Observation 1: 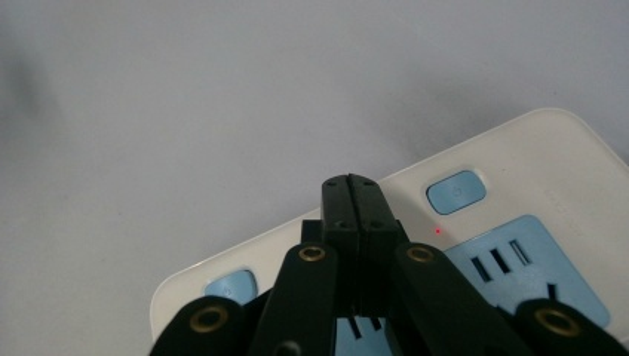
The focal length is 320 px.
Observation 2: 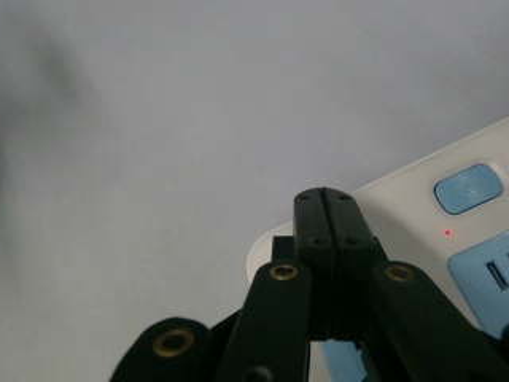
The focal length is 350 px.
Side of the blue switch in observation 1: right.
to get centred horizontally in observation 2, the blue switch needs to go left.
